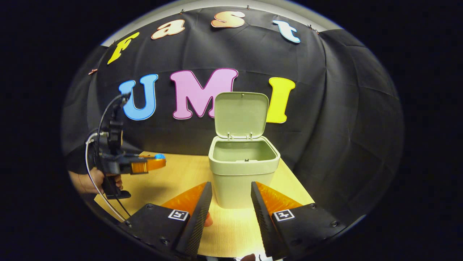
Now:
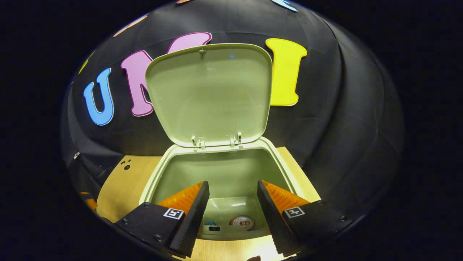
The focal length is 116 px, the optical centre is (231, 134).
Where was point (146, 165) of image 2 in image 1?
[167, 160]
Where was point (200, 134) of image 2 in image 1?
[233, 131]
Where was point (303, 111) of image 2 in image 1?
[290, 127]
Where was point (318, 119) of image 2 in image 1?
[302, 133]
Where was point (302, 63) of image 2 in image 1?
[291, 94]
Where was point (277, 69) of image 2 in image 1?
[274, 99]
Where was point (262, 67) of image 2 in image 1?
[264, 104]
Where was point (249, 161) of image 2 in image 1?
[253, 151]
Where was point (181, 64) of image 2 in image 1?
[232, 98]
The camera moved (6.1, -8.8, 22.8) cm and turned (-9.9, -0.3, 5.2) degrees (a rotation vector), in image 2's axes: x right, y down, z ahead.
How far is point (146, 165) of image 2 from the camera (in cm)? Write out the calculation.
In image 1: (167, 160)
Lens distortion: too large to triangulate
Depth by eye ≈ 51.6 cm
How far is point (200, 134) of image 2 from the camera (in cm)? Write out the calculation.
In image 1: (233, 131)
Lens distortion: small
With the camera's turn undone = (233, 131) rotated by (9.9, 0.3, -5.2) degrees = (232, 110)
Parallax in x = 232 - 200 = 32 px
Pixels from centre = 232 - 231 = 1 px
Depth = (focal length × move right - pixels from centre × move ahead) / parallax = (116 × 6.1 - 1 × 22.8) / 32 = (707.6 - 22.8) / 32 = 684.8 / 32 = 21.4 cm
